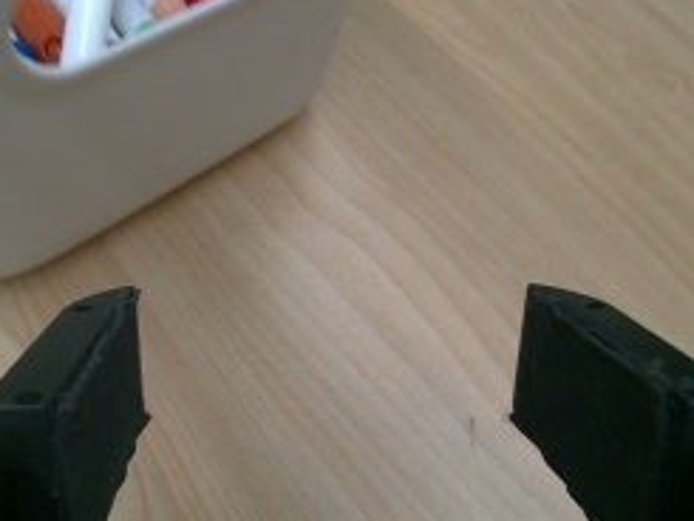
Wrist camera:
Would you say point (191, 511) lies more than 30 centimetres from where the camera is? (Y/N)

N

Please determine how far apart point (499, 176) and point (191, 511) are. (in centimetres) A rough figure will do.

17 centimetres

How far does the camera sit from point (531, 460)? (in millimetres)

206 millimetres

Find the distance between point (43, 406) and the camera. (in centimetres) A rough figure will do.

6 centimetres

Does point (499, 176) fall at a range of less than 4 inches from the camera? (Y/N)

N

